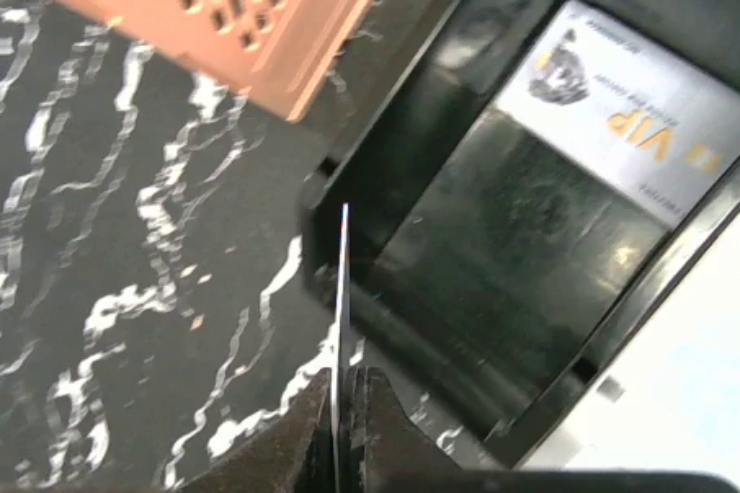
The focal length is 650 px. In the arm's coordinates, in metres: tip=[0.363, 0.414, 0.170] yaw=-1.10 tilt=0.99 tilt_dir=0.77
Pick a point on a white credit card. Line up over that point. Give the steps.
White credit card: at (637, 116)
Going straight down, the gripper lands at: (490, 359)
Gap right in the picture ≈ 0.062 m
Gap up in the picture ≈ 0.098 m
Picture right, in the arm's axes = (cos(yaw), sin(yaw)) = (cos(-1.10), sin(-1.10)) = (0.454, -0.891)
Picture up, in the arm's axes = (-sin(yaw), cos(yaw)) = (0.891, 0.454)
Move = gap right * picture right + gap up * picture up = 0.062 * (0.454, -0.891) + 0.098 * (0.891, 0.454) = (0.115, -0.011) m
New position = tip + move = (0.363, 0.414) + (0.115, -0.011) = (0.478, 0.403) m
Distance to move = sqrt(0.115^2 + (-0.011)^2) = 0.116 m
Lined up before the move (within 0.02 m)? 0.116 >= 0.02, so no
